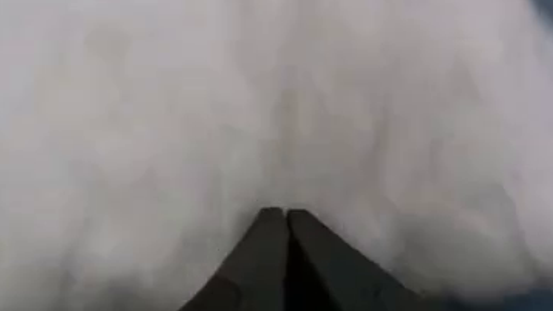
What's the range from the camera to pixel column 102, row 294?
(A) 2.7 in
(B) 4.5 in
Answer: B
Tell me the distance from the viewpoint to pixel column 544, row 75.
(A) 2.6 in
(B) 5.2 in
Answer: B
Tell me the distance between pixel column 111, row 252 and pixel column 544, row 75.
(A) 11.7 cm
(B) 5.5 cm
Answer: A
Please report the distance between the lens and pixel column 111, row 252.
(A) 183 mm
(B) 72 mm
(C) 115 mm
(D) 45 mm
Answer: C
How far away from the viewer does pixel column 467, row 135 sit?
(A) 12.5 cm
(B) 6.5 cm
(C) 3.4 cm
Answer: A
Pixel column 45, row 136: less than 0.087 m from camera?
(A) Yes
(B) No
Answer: B
